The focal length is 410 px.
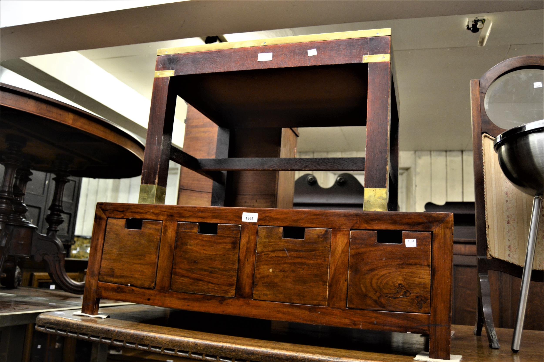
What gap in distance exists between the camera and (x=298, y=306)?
36.4 inches

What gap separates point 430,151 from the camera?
22.6ft

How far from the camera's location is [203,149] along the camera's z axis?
8.12 feet

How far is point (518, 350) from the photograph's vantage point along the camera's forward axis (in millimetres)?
1001

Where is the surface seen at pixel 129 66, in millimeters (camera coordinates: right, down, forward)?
(-1624, -1299, 4605)

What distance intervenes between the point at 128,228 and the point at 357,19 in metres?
1.80

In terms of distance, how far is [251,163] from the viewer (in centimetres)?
149

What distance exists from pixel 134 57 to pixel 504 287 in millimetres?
3993

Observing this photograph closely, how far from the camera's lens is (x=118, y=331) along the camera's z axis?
3.21ft

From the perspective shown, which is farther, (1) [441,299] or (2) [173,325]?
(2) [173,325]

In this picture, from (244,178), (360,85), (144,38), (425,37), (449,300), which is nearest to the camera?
(449,300)

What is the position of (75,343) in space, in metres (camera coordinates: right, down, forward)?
(-0.97, 0.81, 2.00)

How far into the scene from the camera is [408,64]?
13.4 feet

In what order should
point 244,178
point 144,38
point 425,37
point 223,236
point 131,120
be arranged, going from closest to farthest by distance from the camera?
1. point 223,236
2. point 244,178
3. point 144,38
4. point 425,37
5. point 131,120

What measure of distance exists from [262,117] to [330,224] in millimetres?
876

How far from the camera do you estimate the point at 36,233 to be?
1.97 metres

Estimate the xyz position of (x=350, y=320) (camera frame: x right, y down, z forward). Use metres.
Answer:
(0.17, 0.31, 0.89)

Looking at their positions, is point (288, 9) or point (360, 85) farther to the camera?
point (288, 9)

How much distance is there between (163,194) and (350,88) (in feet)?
2.21

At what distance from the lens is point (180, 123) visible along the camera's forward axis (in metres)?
5.84

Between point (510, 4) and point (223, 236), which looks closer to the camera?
point (223, 236)

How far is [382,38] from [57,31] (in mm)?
2367

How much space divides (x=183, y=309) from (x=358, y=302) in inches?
17.0
